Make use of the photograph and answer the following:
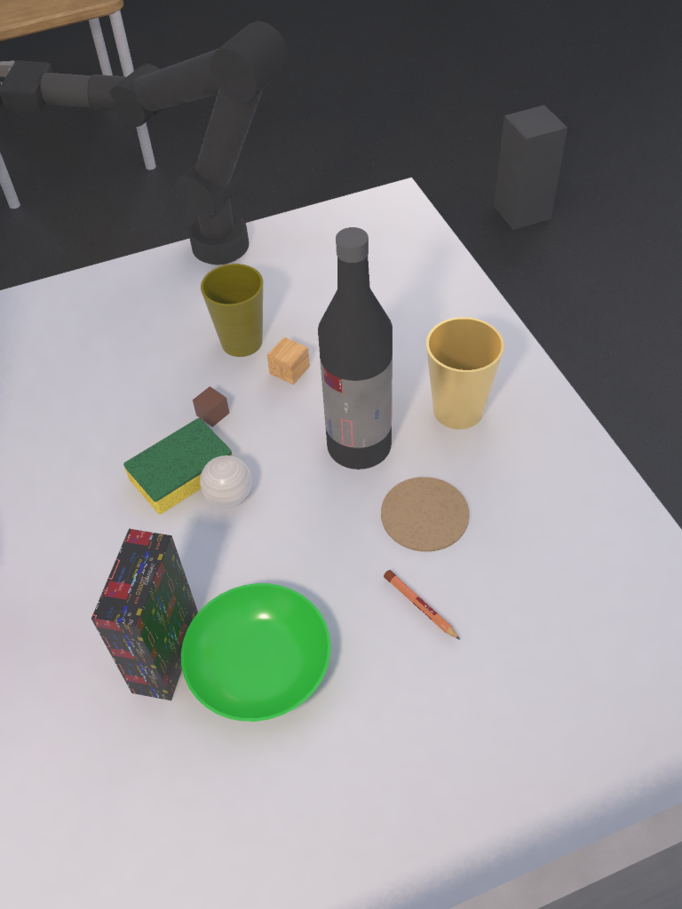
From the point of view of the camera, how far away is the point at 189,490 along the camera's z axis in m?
1.01

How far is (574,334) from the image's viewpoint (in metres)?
2.02

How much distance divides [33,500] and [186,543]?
19.3 centimetres

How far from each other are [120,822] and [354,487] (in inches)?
16.54

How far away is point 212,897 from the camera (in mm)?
757

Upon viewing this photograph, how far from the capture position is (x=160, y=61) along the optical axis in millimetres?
2834

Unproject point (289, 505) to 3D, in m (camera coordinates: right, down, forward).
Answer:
(-0.058, 0.057, 1.003)

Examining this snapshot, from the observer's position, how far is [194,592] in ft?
3.08

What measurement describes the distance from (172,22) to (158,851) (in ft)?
9.42

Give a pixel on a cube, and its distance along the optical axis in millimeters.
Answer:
(289, 360), 1091 millimeters

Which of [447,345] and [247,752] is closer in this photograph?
[247,752]

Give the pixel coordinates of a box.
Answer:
(146, 613)

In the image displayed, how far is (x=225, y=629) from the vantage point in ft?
2.96

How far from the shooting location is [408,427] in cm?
106.7

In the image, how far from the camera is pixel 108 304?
4.007ft

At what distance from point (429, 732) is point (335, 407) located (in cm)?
34.5

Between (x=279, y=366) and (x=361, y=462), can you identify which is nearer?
(x=361, y=462)

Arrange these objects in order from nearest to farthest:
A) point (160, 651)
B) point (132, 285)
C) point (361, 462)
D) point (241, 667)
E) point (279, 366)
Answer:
point (160, 651), point (241, 667), point (361, 462), point (279, 366), point (132, 285)

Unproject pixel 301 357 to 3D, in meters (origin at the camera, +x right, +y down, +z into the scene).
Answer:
(-0.049, -0.120, 1.101)
